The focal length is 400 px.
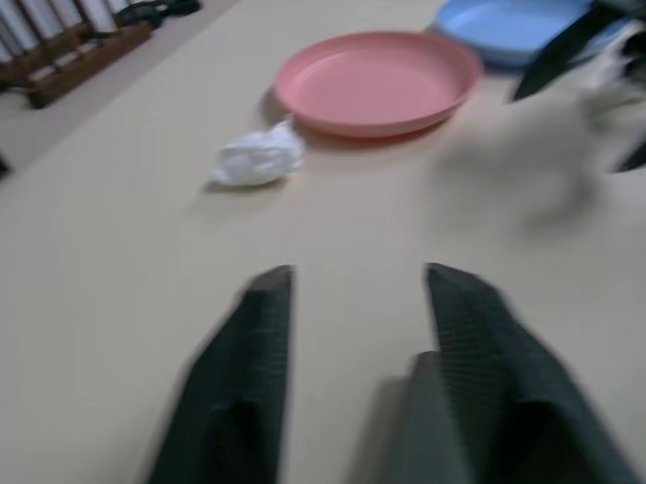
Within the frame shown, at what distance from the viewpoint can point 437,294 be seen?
95 mm

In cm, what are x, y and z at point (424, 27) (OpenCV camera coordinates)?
(12.3, -26.1, 47.6)

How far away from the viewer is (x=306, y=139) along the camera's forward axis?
0.34 m

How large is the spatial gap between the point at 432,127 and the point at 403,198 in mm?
94

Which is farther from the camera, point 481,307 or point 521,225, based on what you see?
point 521,225

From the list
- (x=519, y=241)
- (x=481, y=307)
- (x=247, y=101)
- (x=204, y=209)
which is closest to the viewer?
(x=481, y=307)

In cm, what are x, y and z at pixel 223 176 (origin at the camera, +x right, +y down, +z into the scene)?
(-7.4, -5.0, 29.8)

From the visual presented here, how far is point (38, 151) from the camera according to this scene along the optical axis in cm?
38.0

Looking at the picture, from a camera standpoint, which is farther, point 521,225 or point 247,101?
point 247,101

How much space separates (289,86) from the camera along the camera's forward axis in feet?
1.27

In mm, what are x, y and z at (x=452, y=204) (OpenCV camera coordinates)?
(88, -26, 269)

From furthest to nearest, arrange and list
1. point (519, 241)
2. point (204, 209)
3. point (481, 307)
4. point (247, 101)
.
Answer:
point (247, 101) → point (204, 209) → point (519, 241) → point (481, 307)

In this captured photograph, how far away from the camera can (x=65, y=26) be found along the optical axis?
546mm

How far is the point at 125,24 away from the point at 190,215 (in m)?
0.45

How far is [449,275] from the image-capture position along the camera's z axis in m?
0.09

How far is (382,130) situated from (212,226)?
150mm

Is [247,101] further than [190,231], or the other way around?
[247,101]

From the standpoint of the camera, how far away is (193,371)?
6.6 cm

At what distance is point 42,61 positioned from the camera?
503 millimetres

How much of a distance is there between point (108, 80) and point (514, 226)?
0.48 metres

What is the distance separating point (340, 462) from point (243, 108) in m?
0.32

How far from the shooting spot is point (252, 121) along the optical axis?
367 mm

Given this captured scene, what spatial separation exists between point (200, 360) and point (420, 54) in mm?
418
